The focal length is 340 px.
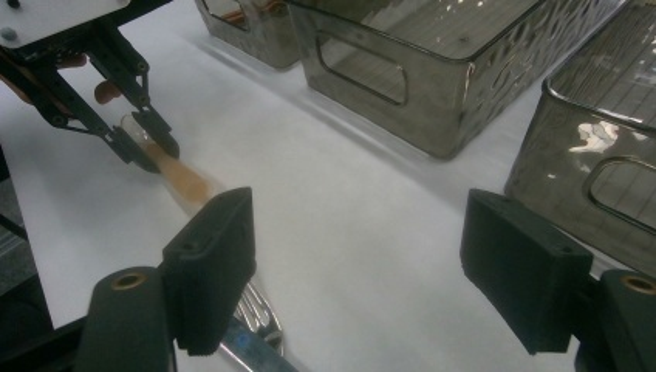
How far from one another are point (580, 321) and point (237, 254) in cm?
7.5

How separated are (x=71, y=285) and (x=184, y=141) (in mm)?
130

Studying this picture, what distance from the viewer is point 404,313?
170 millimetres

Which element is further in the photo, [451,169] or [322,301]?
[451,169]

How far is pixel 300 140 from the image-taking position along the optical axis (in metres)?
0.260

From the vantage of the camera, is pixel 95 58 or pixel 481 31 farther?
pixel 481 31

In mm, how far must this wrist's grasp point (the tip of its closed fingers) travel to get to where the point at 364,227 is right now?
95

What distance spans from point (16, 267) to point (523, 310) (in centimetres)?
148.1

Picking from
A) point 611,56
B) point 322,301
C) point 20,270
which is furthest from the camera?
point 20,270

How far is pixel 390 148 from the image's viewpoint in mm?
241

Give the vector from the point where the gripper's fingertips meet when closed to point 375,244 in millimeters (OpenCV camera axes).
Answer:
(19, 27, 84)

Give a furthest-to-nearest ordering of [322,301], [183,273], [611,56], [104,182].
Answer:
[104,182], [611,56], [322,301], [183,273]

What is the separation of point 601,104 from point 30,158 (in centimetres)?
46.6

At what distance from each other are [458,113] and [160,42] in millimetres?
373

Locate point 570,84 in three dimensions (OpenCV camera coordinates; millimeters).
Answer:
(124, -52, 170)

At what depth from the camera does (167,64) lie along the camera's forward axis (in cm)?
36.8

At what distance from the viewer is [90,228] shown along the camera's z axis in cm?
24.0

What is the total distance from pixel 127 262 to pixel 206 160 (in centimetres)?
9.1

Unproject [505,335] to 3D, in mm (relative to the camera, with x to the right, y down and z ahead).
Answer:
(83, 70, 157)

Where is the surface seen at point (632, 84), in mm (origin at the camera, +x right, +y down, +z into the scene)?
(216, -72, 237)

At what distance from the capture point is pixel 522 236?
74 mm

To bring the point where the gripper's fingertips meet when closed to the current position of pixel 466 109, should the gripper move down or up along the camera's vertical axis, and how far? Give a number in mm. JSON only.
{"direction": "up", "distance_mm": 51}

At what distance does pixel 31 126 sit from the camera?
0.336 m

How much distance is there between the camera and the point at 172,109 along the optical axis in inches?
12.41

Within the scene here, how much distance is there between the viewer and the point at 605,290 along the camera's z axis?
0.198 ft

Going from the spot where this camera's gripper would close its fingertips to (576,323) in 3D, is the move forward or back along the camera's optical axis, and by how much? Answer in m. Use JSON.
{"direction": "back", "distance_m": 0.045}

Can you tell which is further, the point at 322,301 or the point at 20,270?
the point at 20,270
